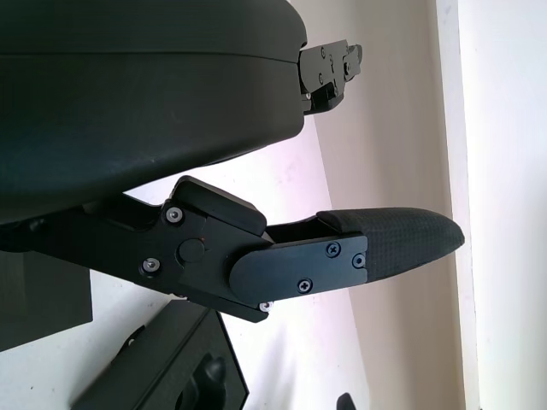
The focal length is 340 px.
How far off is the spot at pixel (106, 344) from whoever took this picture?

around 7.0 inches

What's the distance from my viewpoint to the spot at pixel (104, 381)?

around 6.5 inches

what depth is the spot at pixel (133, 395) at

around 6.1 inches

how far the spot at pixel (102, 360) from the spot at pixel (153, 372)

around 1.3 inches

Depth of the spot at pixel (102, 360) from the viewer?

around 6.9 inches

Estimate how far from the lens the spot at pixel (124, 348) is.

around 7.2 inches

